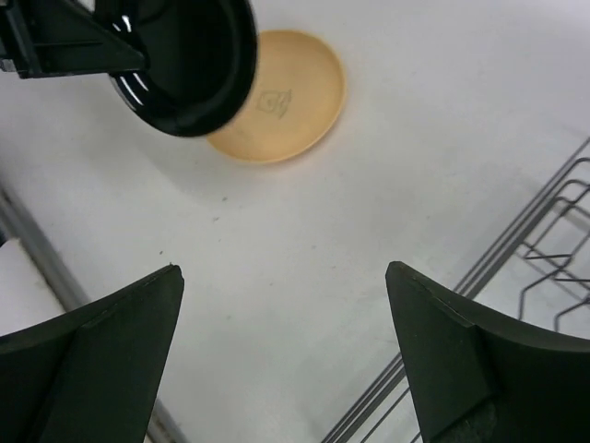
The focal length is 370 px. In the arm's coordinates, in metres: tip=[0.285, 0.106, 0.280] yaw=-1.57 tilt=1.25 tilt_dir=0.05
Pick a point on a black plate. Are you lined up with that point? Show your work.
Black plate: at (193, 65)
Spot straight below the gripper: (330, 330)
Error right in the image ≈ -0.094 m
Error up in the image ≈ 0.203 m
Image right, in the arm's axes = (cos(yaw), sin(yaw)) = (cos(-1.57), sin(-1.57)) = (0.001, -1.000)
Image up, in the arm's axes = (-sin(yaw), cos(yaw)) = (1.000, 0.001)
Move = error right × image right + error up × image up = -0.094 × (0.001, -1.000) + 0.203 × (1.000, 0.001) = (0.203, 0.094) m
Target = tip + move = (0.285, 0.106) + (0.203, 0.094) = (0.488, 0.200) m
Length of the move = √(0.203² + 0.094²) = 0.224 m
Lined up (within 0.02 m)? 0.224 ≥ 0.02, so no
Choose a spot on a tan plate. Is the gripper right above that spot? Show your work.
Tan plate: at (295, 91)
Spot straight below the gripper: (330, 330)
Error right in the image ≈ -0.032 m
Error up in the image ≈ 0.305 m
Image right, in the arm's axes = (cos(yaw), sin(yaw)) = (cos(-1.57), sin(-1.57)) = (0.001, -1.000)
Image up, in the arm's axes = (-sin(yaw), cos(yaw)) = (1.000, 0.001)
Move = error right × image right + error up × image up = -0.032 × (0.001, -1.000) + 0.305 × (1.000, 0.001) = (0.305, 0.032) m
Target = tip + move = (0.285, 0.106) + (0.305, 0.032) = (0.590, 0.138) m
Length of the move = √(0.305² + 0.032²) = 0.307 m
Lined up (within 0.02 m)? 0.307 ≥ 0.02, so no
